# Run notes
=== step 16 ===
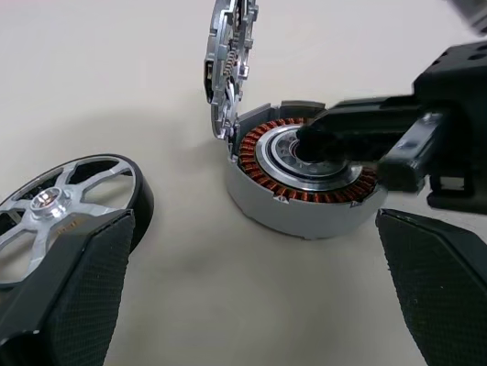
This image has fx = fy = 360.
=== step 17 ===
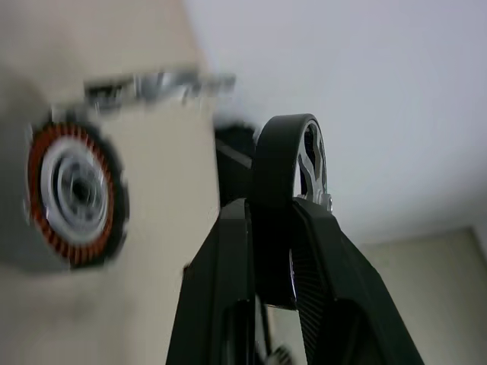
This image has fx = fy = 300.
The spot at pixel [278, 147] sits 10.2 cm from the camera.
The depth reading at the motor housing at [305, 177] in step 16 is 18.8 cm.
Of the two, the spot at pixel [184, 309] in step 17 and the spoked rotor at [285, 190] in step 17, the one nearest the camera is the spot at pixel [184, 309] in step 17.
